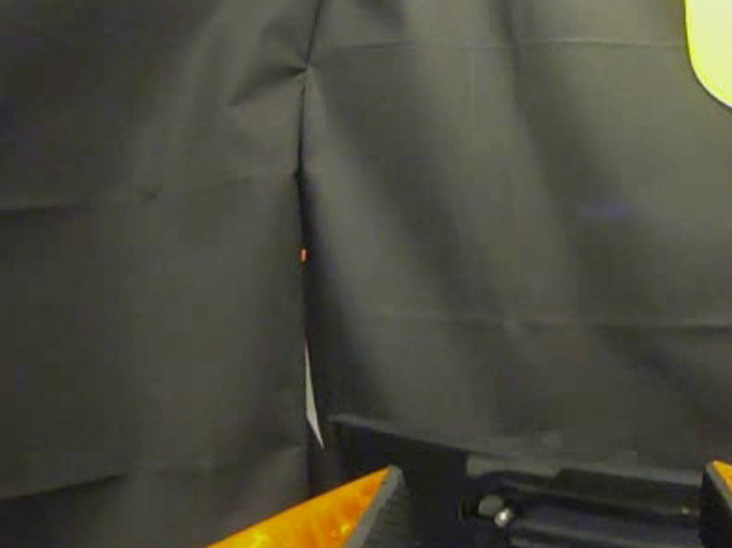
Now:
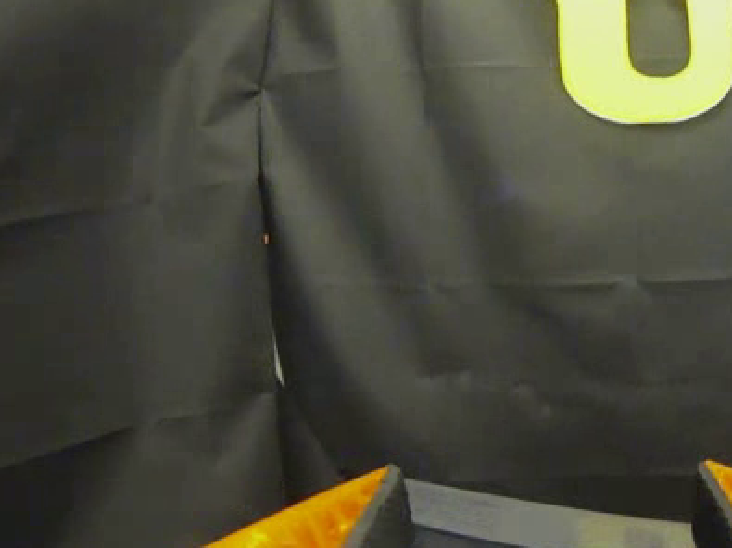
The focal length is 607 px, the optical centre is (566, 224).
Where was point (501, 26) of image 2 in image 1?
out of view
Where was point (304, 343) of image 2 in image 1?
[346, 387]
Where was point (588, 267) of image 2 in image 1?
[718, 302]
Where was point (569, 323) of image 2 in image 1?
[690, 372]
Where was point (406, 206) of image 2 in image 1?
[487, 217]
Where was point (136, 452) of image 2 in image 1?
[128, 506]
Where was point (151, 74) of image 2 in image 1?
[168, 41]
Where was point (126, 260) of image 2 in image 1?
[121, 271]
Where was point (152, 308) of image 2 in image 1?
[152, 333]
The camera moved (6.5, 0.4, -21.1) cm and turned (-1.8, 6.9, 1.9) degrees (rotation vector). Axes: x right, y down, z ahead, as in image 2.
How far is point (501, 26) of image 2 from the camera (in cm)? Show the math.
Same point in image 1: out of view, so can't triangulate
Depth by eye ≈ 95.0 cm
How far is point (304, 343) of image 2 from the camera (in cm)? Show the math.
Same point in image 1: (346, 387)
Lens distortion: too large to triangulate
Depth by eye ≈ 90.3 cm
